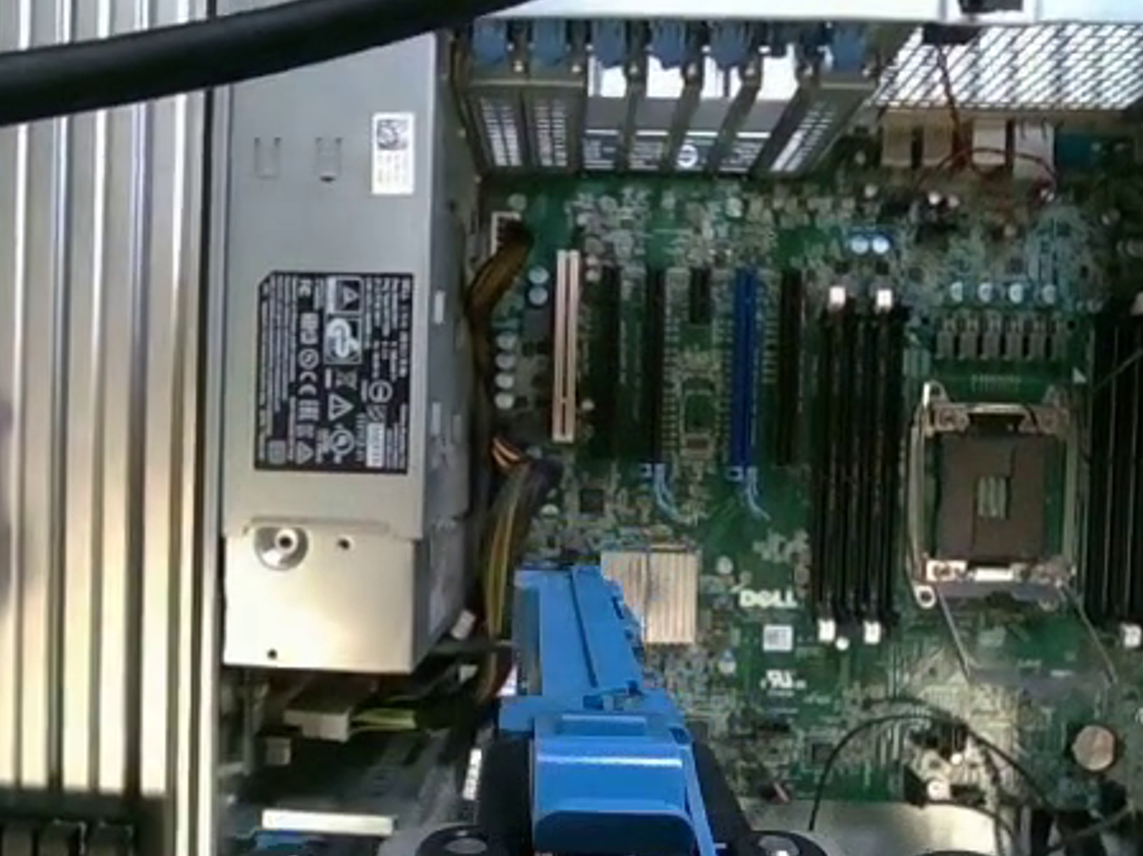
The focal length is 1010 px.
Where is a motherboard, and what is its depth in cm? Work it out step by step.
Pixel: (854, 383)
Endpoints: (843, 152), (853, 797)
Apparent size = √((853 − 843)² + (797 − 152)²) = 645 px
Physical size ≈ 29.9 cm
Distance = focal length × physical size / apparent size = 1010 × 29.9 / 645 = 46.8 cm
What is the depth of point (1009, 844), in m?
0.479
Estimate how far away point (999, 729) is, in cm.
46.2
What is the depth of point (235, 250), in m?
0.323
